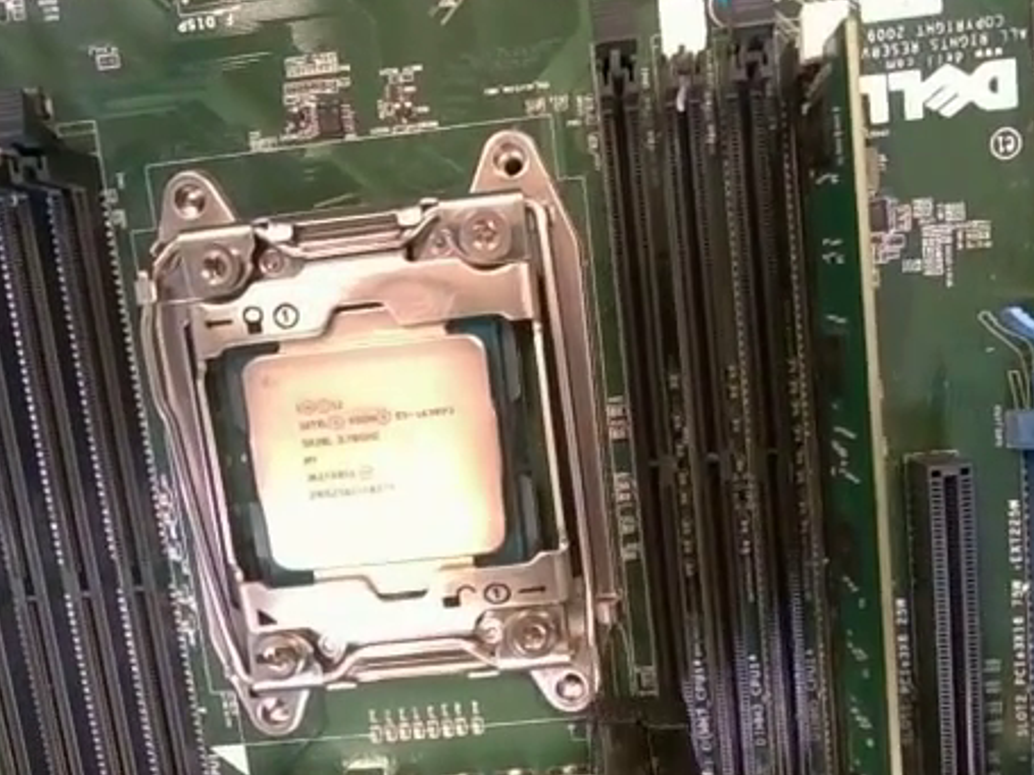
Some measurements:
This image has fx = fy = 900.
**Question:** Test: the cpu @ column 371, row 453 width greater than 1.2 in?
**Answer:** yes

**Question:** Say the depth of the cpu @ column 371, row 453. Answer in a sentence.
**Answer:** That's 6.0 in.

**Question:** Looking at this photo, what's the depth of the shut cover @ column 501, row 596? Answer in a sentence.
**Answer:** It's roughly 6.2 in from the lens.

